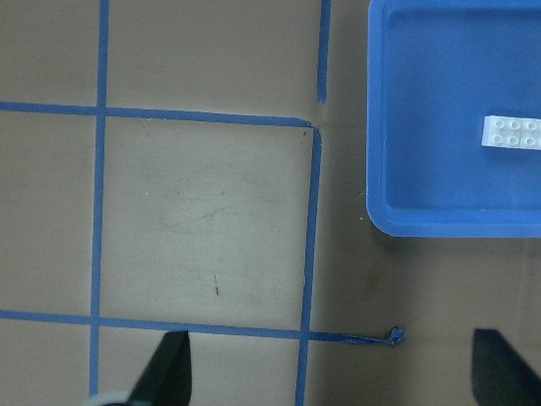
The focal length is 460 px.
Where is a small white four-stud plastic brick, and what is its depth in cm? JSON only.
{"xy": [510, 132], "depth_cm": 48.0}
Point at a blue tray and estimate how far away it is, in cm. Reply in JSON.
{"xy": [466, 48], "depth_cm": 49.3}
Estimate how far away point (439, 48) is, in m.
0.493
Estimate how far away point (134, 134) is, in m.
0.512
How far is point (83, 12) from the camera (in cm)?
50.2
